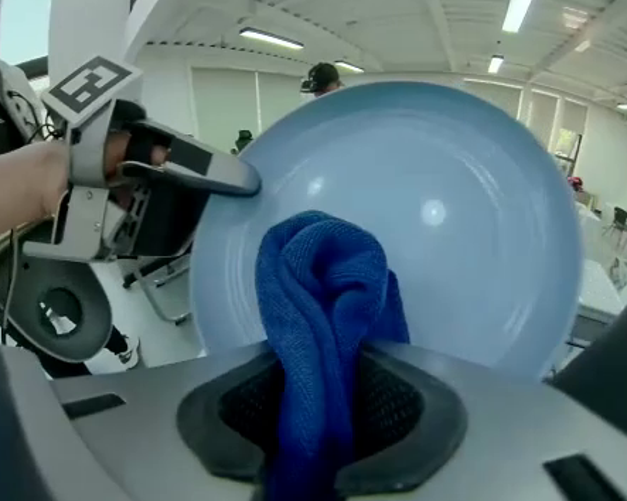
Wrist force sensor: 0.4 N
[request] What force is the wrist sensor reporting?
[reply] 0.4 N
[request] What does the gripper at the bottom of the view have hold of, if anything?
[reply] It is holding a dark blue cloth.
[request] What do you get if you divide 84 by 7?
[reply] Dividing 84 by 7 gives 12.
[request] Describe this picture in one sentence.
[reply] In a bright room with ceiling lights, a gripper holds a blue cloth against a light blue plate, while another gripper worn on a person's hand is at the left.
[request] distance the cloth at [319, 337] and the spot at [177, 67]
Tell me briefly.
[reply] Measured in 3D, the distance from the cloth at [319, 337] to the spot at [177, 67] is 4.82 meters.
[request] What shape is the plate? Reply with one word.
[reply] Round
